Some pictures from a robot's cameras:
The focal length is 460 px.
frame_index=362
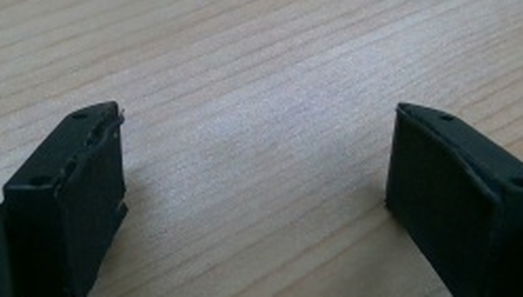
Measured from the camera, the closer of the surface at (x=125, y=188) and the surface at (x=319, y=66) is the surface at (x=125, y=188).
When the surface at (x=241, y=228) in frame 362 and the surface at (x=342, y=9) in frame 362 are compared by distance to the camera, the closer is the surface at (x=241, y=228) in frame 362.
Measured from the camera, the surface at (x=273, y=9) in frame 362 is 5 inches away.
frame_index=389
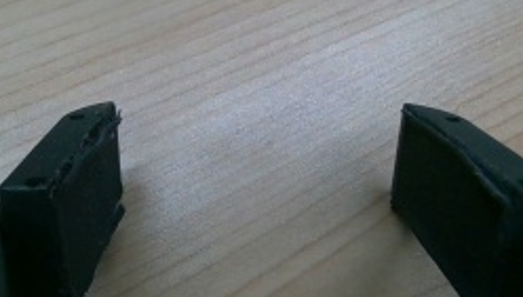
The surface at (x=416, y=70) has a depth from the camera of 5 inches.
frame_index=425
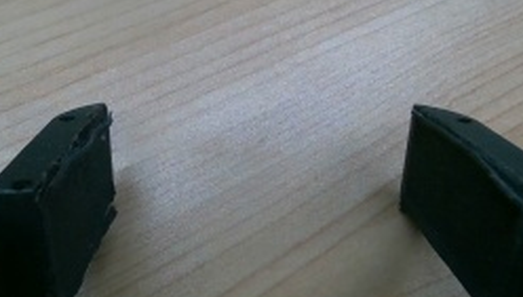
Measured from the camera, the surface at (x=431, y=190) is 3 inches away.
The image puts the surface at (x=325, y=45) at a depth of 5 inches.
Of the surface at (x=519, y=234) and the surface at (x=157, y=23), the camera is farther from the surface at (x=157, y=23).
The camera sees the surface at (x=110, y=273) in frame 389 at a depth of 4 inches.
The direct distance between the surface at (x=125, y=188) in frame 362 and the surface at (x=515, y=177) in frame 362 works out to 3 inches.
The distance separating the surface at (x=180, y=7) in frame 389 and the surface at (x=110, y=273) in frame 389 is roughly 3 inches.
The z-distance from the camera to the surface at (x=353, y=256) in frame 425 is 4 inches.
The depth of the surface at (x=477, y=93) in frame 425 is 5 inches.
